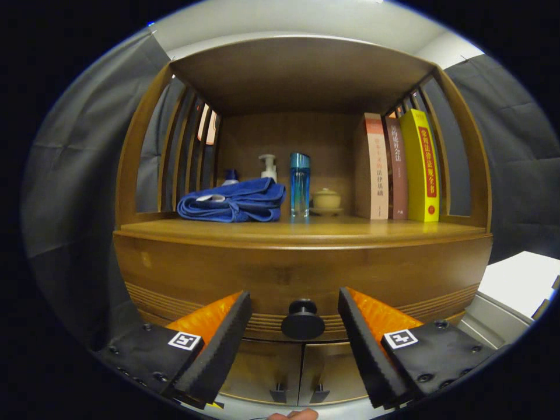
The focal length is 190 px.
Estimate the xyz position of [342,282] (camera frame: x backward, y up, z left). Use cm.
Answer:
(-16.7, -8.1, -6.0)

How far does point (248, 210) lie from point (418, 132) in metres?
0.376

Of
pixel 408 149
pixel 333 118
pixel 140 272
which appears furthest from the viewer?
pixel 333 118

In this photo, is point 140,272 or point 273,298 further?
point 140,272

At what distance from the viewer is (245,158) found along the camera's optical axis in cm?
55.9

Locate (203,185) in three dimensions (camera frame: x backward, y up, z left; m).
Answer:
(-0.500, 0.080, 0.212)

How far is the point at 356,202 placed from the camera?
0.487 m

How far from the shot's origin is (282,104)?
0.491 m

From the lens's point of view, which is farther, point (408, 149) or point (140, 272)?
point (408, 149)

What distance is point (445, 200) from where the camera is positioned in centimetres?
25.9

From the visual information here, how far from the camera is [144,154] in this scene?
755 mm

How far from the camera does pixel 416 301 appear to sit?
157 mm

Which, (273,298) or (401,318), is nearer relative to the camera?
(401,318)

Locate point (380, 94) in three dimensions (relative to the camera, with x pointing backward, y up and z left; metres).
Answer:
(-0.370, 0.365, -0.259)

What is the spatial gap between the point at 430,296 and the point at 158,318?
1.197 ft

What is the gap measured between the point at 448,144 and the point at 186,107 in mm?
1057

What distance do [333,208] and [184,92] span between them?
505mm

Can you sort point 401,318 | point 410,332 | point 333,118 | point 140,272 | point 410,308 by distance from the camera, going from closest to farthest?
point 410,332
point 401,318
point 410,308
point 140,272
point 333,118

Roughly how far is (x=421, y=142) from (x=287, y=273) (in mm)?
367

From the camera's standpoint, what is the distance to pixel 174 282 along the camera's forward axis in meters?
0.186

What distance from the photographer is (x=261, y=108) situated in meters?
0.520

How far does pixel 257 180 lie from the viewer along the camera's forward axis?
37.6 centimetres

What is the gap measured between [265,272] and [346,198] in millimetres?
420
